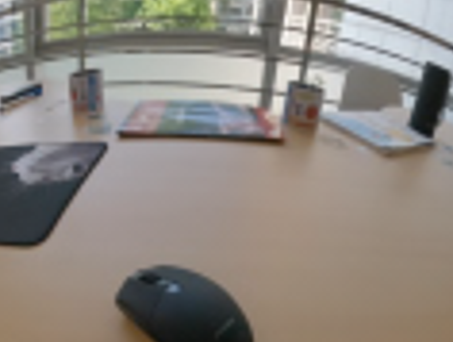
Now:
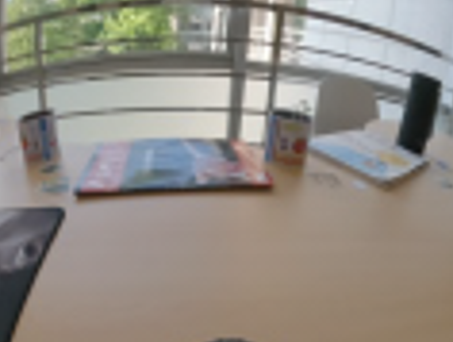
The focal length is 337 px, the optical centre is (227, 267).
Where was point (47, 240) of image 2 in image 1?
[92, 163]
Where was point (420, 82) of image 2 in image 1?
[431, 72]
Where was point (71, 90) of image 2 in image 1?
[109, 61]
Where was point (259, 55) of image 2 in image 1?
[293, 42]
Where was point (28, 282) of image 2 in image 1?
[74, 188]
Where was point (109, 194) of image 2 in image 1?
[146, 135]
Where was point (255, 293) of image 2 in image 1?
[257, 208]
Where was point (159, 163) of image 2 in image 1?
[190, 117]
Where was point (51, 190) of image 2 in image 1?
[96, 131]
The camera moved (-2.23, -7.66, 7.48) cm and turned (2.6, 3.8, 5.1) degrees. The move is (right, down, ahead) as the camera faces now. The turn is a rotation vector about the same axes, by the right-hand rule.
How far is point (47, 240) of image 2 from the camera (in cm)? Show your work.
Match in image 1: (92, 163)
Lens distortion: too large to triangulate
Estimated depth ~ 34.4 cm
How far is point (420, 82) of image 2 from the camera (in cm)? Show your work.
Match in image 1: (431, 72)
Lens distortion: too large to triangulate
Estimated depth ~ 61.3 cm
